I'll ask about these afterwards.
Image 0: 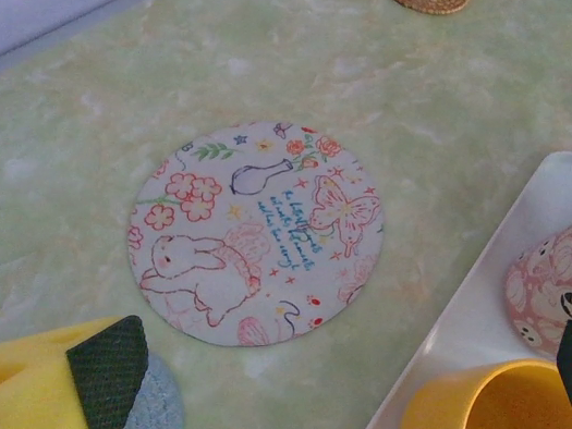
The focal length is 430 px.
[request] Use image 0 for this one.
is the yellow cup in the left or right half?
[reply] right
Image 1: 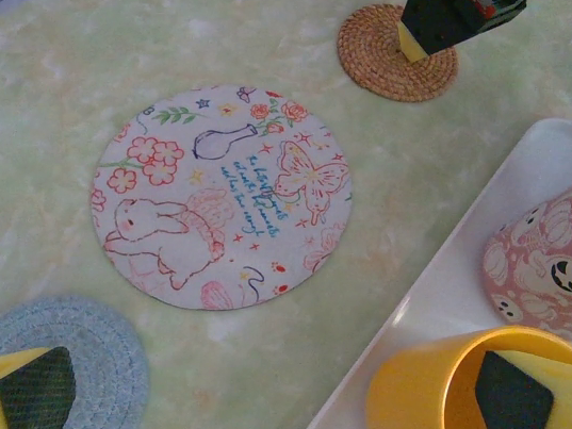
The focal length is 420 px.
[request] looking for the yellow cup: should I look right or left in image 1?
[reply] right
